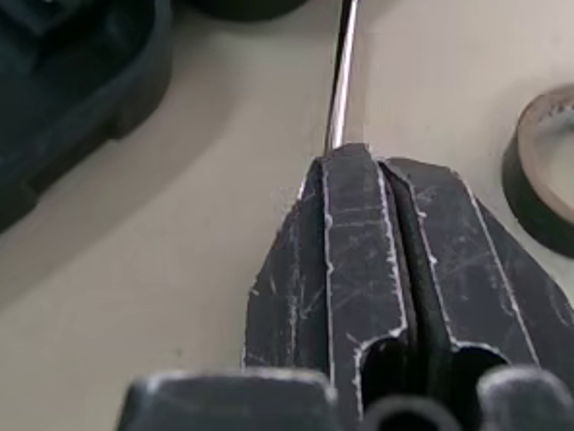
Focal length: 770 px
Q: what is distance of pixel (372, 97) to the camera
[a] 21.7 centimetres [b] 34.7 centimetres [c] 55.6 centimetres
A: a
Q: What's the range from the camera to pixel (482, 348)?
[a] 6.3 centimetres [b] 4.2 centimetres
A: a
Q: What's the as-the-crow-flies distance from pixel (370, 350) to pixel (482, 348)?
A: 0.9 centimetres.
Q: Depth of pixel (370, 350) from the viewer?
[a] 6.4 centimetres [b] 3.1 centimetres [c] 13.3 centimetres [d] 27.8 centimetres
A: a
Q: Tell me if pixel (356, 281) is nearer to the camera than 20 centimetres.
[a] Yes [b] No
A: a
